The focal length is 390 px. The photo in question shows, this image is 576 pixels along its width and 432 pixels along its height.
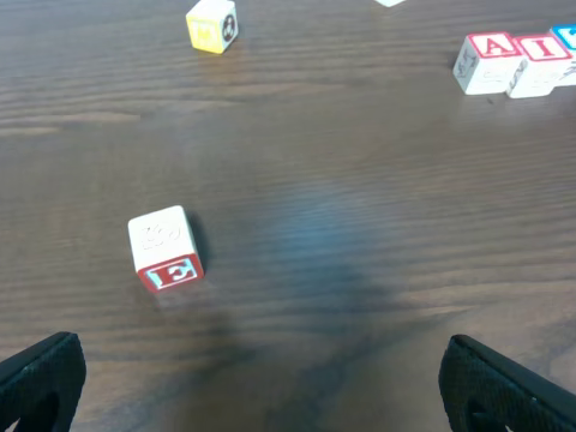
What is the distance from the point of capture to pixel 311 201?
241mm

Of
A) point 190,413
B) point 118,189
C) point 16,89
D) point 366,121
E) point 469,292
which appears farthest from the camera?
point 16,89

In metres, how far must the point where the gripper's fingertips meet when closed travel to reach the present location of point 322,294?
0.116

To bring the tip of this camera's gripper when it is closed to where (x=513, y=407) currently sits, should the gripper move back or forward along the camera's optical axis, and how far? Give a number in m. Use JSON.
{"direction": "back", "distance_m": 0.023}

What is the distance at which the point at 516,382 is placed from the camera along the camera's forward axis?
7.3 centimetres

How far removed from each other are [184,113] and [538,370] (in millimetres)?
262

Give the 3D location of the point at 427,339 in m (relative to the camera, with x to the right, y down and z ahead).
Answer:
(0.068, 0.060, 0.196)

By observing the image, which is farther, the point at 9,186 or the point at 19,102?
the point at 19,102

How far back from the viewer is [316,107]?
0.288m

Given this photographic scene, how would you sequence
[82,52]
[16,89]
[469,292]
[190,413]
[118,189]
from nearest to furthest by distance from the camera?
[190,413], [469,292], [118,189], [16,89], [82,52]

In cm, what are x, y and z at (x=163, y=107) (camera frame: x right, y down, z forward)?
(-9.4, -8.2, 28.8)

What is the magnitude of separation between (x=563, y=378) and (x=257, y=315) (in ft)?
0.474

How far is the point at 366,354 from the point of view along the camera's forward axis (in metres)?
0.191

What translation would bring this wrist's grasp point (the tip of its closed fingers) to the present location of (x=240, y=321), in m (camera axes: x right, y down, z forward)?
(-0.016, 0.020, 0.104)

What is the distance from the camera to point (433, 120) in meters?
0.281

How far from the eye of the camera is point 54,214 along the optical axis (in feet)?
0.763

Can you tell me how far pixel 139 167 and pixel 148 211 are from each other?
3.8 centimetres

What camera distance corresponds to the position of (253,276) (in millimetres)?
212

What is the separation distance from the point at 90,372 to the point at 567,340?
0.758 ft

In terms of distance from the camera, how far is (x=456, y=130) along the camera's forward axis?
0.276 meters

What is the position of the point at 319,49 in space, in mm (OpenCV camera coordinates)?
(26, -139, 328)

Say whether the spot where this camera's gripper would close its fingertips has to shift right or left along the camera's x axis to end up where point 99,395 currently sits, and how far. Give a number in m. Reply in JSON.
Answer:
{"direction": "left", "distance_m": 0.081}

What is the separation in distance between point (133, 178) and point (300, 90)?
0.140m

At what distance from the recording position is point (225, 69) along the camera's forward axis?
314mm

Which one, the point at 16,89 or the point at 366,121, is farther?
the point at 16,89

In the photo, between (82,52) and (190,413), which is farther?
(82,52)
